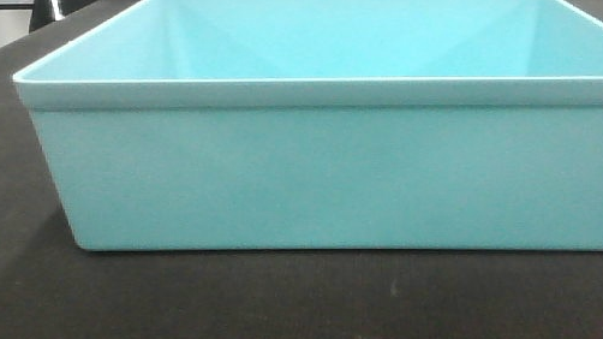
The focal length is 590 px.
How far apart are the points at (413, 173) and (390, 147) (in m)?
0.019
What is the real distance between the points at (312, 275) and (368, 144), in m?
0.074
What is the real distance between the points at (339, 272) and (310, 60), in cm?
24.6
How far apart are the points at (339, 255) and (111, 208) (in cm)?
12.2
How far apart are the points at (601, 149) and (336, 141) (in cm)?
13.0
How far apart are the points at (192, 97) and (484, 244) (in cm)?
16.8
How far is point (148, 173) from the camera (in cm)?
29.9
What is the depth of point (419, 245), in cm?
31.7
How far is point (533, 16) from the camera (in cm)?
49.1
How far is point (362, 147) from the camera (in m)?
0.294
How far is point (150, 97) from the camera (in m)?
0.278
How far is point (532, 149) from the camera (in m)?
0.291
